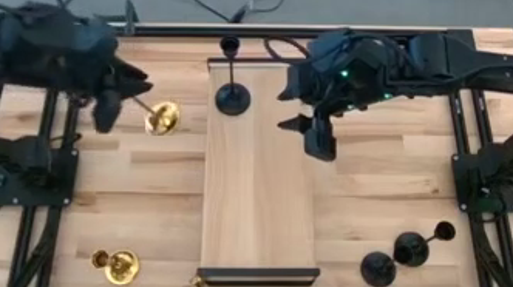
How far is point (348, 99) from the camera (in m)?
0.672
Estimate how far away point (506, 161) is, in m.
0.863
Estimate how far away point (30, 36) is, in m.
0.550
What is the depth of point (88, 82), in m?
0.665
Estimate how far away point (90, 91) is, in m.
0.678
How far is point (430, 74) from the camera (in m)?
0.584
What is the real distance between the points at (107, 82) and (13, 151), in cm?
34.5
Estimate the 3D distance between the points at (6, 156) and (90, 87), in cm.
31.5
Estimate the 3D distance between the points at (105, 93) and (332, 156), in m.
0.319
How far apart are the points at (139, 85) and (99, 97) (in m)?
0.086
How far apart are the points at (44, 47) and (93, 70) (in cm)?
9.6
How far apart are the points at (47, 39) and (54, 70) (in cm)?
8.4
